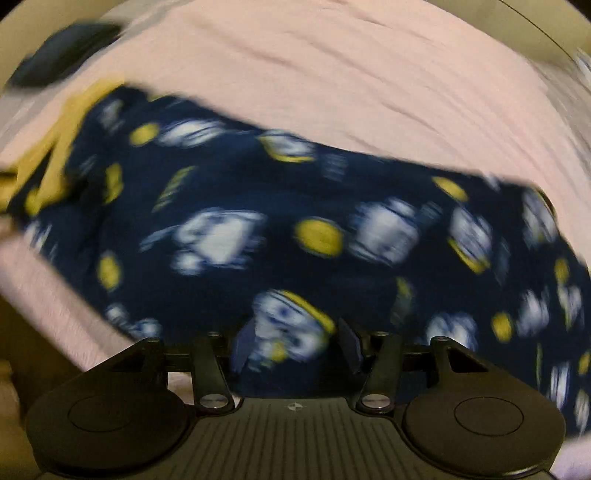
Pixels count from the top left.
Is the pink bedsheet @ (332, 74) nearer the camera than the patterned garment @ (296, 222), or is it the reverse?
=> The patterned garment.
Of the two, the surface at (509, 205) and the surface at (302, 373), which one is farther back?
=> The surface at (509, 205).
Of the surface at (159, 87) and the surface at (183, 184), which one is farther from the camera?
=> The surface at (159, 87).
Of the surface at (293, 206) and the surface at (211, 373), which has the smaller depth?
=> The surface at (211, 373).
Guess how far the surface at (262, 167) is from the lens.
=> 206 millimeters.
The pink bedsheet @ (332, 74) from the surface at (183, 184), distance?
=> 261 millimeters.
